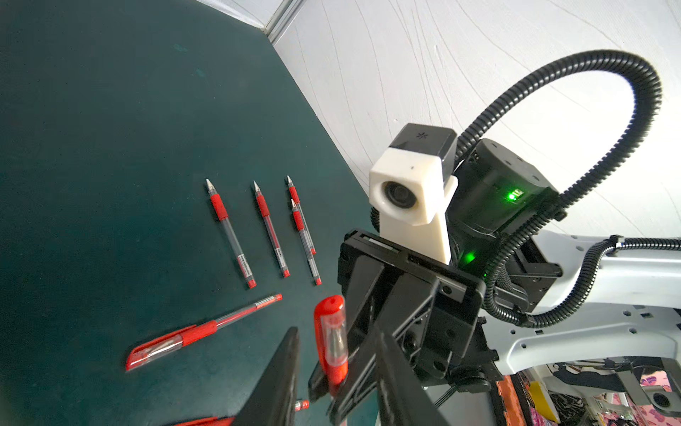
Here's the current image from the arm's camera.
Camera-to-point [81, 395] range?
About 6.1 inches.
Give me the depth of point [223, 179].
About 12.5 inches.
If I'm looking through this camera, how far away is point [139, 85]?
About 11.3 inches.
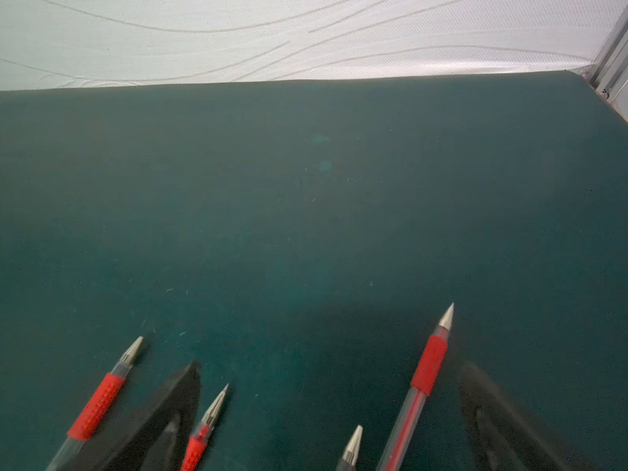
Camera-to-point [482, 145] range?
About 10.3 inches.
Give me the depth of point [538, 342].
About 6.1 inches.
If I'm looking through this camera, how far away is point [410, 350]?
About 6.3 inches.
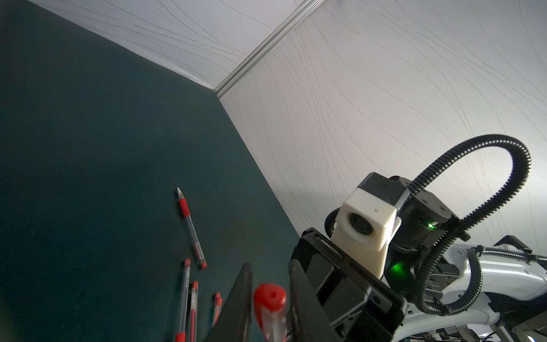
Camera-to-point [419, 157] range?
About 24.1 inches.
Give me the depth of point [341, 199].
About 27.3 inches.
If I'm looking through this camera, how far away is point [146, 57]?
About 19.9 inches.
